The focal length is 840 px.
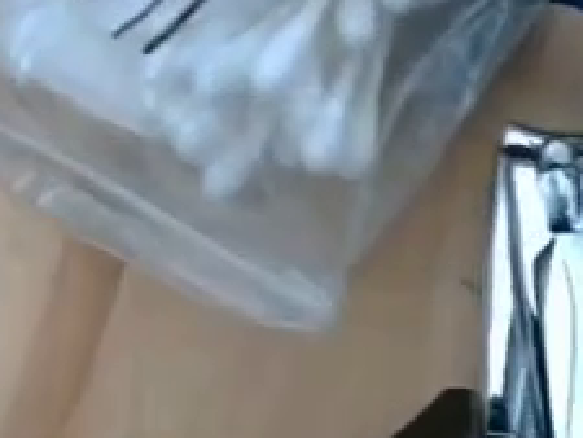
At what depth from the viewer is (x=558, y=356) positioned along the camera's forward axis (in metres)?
0.10

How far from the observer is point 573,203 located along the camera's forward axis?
101 millimetres

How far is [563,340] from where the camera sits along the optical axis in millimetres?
96

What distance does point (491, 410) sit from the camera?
0.313 feet

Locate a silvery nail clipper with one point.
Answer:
(558, 301)

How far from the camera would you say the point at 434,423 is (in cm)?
8.9
